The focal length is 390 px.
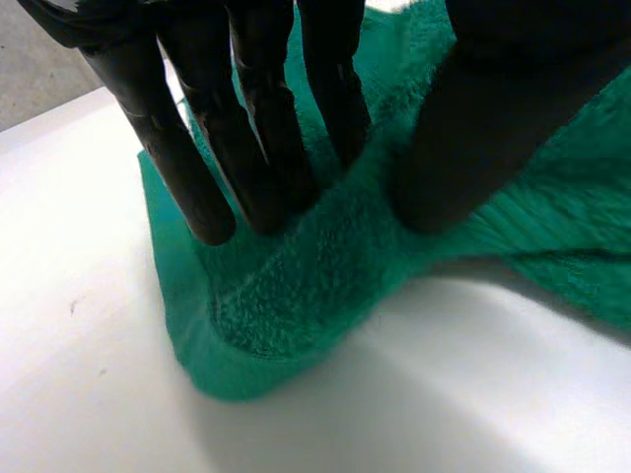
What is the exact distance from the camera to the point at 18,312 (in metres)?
0.177

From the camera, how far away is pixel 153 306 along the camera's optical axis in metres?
0.158

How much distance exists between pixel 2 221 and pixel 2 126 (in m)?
0.374

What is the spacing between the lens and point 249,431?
11.5 cm

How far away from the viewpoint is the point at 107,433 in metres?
0.120

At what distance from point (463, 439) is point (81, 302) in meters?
0.162

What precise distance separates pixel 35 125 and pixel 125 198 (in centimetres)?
37.4

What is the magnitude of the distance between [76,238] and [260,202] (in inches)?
5.66

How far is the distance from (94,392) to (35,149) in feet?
1.190

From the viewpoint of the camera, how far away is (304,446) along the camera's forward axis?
0.110 m

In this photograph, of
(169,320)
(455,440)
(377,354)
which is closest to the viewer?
(455,440)

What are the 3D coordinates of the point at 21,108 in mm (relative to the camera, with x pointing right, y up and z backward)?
(-414, 184, -538)

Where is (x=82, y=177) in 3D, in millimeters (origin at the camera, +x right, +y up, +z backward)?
(-174, 46, -286)

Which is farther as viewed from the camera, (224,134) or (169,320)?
(169,320)

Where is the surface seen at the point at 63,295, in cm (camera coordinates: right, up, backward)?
(-11.7, -2.6, -17.8)

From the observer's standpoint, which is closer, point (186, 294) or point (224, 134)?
point (224, 134)

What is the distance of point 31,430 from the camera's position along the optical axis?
127 millimetres

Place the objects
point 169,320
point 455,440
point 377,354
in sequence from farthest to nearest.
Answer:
point 169,320, point 377,354, point 455,440

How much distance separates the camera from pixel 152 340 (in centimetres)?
14.5

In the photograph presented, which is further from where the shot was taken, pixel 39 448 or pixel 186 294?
pixel 186 294

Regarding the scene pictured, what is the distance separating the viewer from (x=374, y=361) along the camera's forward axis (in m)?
0.125

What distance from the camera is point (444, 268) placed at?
0.482 ft
